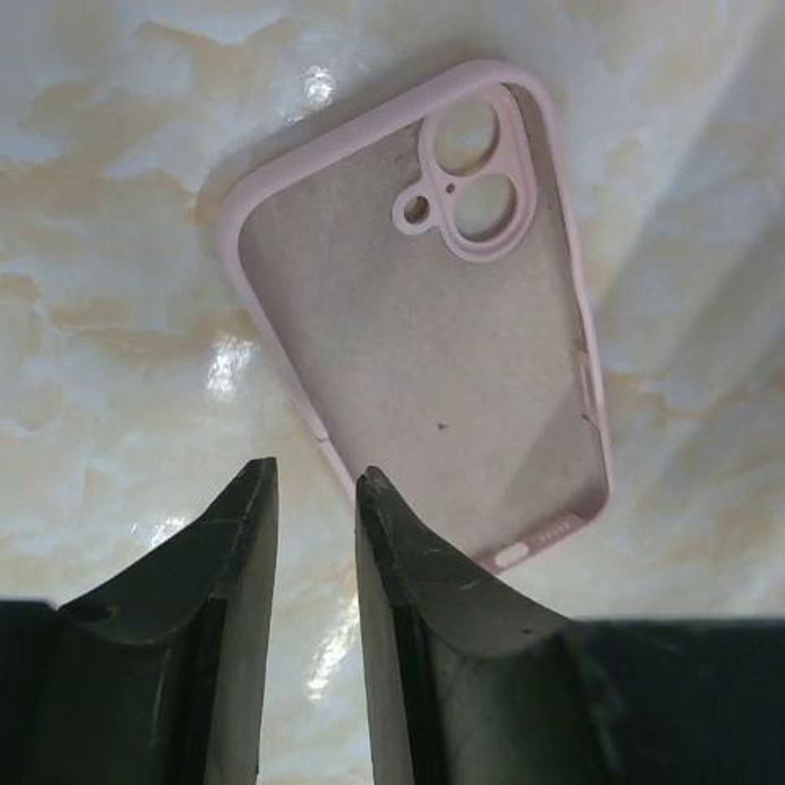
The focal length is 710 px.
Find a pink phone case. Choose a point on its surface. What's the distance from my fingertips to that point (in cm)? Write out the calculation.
Where the fingertips would meet: at (311, 484), depth ≈ 14.9 cm
Pink phone case: at (427, 322), depth ≈ 17.9 cm
Ahead = object depth − fingertip depth = 17.9 − 14.9 = 3.0 cm
Right of the fingertips ≈ 2.9 cm
Down from the fingertips ≈ -3.7 cm
Total distance = √(ahead² + right² + down²) = √(3.0² + 2.9² + (-3.7)²) = 5.6 cm
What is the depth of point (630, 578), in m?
0.276
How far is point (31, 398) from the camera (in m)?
0.156
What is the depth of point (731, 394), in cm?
23.4
